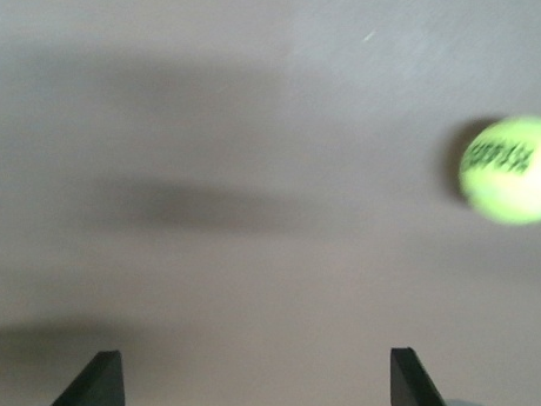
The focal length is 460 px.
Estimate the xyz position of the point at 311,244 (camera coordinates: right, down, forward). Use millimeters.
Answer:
(31, 31, 349)

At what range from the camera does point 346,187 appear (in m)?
0.335

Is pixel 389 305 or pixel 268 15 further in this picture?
pixel 389 305

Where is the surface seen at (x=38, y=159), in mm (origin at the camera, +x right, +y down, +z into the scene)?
(-170, -32, 338)

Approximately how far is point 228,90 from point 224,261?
5.12 inches

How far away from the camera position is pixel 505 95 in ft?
1.023

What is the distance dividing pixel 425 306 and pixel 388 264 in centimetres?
4.8

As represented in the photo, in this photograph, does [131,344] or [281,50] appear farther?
[131,344]

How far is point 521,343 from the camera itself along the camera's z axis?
14.44 inches

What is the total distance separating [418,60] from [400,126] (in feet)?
0.152

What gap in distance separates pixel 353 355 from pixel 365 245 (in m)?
0.098

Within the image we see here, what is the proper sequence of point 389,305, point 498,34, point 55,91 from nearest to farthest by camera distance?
point 498,34 → point 55,91 → point 389,305

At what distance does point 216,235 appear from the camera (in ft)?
1.147

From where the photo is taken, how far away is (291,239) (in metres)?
0.348

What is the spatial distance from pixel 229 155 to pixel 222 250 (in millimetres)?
74

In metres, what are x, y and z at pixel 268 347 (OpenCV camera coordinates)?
(-0.001, 0.118, 0.376)

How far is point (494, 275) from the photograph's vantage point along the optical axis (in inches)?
13.81

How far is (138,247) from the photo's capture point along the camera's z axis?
13.96 inches

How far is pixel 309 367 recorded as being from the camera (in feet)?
1.246

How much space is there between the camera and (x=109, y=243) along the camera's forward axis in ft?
1.163

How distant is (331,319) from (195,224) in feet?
0.433

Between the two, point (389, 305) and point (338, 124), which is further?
point (389, 305)

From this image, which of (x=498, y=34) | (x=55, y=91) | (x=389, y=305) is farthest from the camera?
(x=389, y=305)
